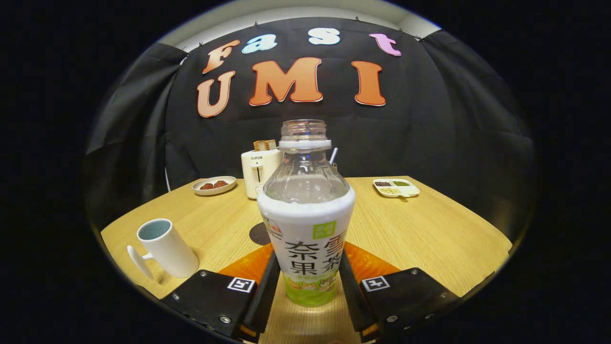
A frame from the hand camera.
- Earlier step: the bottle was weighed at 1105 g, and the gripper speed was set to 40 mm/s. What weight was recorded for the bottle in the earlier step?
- 1105 g
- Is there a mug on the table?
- Yes, there is.
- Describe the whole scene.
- A gripper is around a clear plastic bottle with a white and green label at a light wooden table. A white mug, a toaster with bread in it, a plate of food and a divided tray are also on the table. Behind them, colourful letters are fixed to a black curtain.
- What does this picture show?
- A fisheye view of a gripper at a plastic bottle on a wooden table, with tableware, a toaster and a black backdrop with large letters.
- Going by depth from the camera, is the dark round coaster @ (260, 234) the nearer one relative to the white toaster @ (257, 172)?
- yep
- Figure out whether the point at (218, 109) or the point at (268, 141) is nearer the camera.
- the point at (268, 141)
